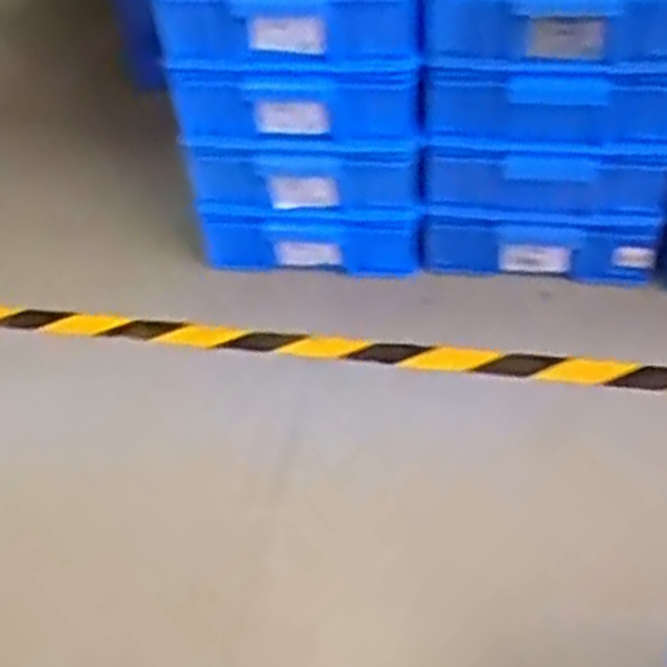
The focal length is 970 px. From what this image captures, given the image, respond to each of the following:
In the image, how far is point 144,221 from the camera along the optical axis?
1.885m

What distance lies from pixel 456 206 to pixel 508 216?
65 mm

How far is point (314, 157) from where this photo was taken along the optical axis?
3.937 ft

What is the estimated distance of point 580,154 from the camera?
3.697 feet

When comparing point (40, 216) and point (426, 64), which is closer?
point (426, 64)

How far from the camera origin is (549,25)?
1027 mm

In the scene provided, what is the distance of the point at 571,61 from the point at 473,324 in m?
0.380

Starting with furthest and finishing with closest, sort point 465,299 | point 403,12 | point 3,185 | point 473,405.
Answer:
1. point 3,185
2. point 465,299
3. point 473,405
4. point 403,12

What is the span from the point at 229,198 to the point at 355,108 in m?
0.212

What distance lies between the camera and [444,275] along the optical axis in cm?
129.3

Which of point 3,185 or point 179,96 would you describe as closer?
point 179,96

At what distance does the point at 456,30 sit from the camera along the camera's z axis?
1062 mm

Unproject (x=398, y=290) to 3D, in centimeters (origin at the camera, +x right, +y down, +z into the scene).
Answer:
(8.8, -5.7, 133.7)

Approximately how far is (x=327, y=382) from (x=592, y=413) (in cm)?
31.4

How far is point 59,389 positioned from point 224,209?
0.313 metres

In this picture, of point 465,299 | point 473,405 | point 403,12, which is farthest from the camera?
point 465,299

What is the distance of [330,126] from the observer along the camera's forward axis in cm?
116.3

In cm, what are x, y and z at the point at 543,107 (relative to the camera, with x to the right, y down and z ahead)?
(23.1, -24.7, 110.4)

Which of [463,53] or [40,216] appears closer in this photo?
[463,53]

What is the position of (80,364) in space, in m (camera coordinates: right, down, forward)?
(-0.314, 0.039, 1.195)

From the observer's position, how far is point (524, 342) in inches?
50.49

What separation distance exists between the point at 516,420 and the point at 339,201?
0.352 metres

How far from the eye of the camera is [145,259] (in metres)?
1.903
